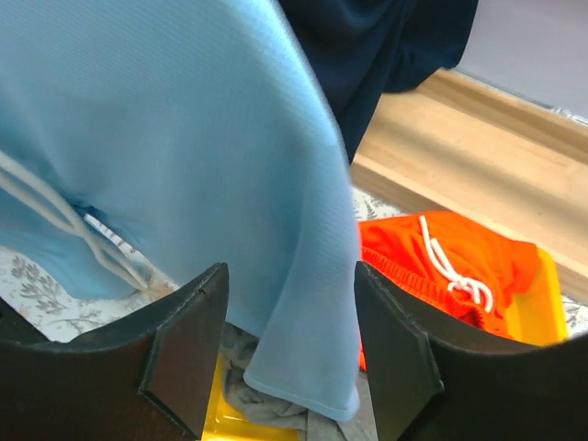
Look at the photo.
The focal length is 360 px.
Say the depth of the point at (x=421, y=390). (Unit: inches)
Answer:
about 2.8 in
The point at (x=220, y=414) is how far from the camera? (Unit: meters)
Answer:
about 0.364 m
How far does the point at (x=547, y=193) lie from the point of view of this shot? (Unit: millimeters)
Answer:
about 516 mm
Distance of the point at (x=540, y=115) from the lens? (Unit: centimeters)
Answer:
about 52.7 cm
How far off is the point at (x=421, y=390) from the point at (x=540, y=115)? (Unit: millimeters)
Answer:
about 601 mm
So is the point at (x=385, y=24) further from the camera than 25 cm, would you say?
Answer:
yes
